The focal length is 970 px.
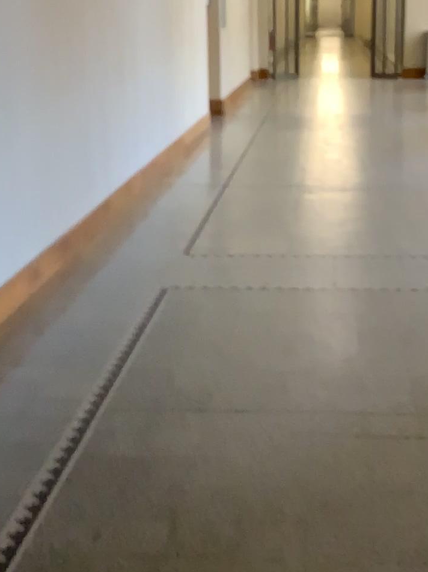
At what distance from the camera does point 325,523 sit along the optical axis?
294 cm

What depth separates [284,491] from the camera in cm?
313

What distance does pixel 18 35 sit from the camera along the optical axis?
4.80 m

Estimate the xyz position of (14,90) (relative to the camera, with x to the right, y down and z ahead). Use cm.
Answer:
(-98, -96, 477)

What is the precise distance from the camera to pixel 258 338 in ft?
14.9

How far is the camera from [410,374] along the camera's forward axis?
407cm

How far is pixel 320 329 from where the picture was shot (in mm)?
4638

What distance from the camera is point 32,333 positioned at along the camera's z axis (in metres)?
4.70

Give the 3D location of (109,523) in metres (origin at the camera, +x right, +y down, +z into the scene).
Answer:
(-0.31, 0.70, 2.97)

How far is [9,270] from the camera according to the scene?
488cm

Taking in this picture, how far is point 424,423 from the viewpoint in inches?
142

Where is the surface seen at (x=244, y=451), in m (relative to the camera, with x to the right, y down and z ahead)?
(0.11, 0.57, 3.43)
